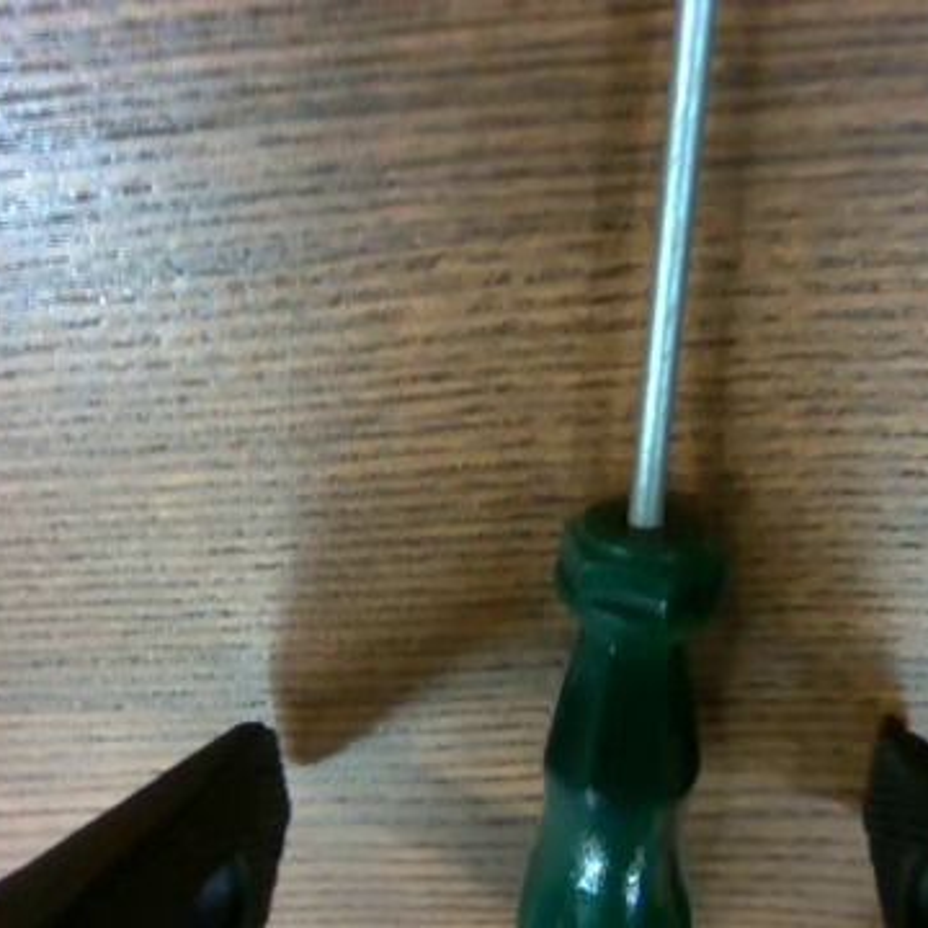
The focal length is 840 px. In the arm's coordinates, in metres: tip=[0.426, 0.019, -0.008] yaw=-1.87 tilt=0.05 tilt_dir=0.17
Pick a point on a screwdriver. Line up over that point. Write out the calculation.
Screwdriver: at (640, 563)
Where the gripper would land: (575, 768)
Gap right in the image ≈ 0.006 m
Gap up in the image ≈ 0.030 m
Image right, in the arm's axes = (cos(yaw), sin(yaw)) = (cos(-1.87), sin(-1.87)) = (-0.295, -0.956)
Image up, in the arm's axes = (-sin(yaw), cos(yaw)) = (0.956, -0.295)
Move = gap right × image right + gap up × image up = 0.006 × (-0.295, -0.956) + 0.030 × (0.956, -0.295) = (0.027, -0.015) m
Target = tip + move = (0.426, 0.019) + (0.027, -0.015) = (0.453, 0.004) m
Distance to move = √(0.027² + (-0.015)²) = 0.031 m
Already lined up (within 0.02 m)? 0.031 ≥ 0.02, so no
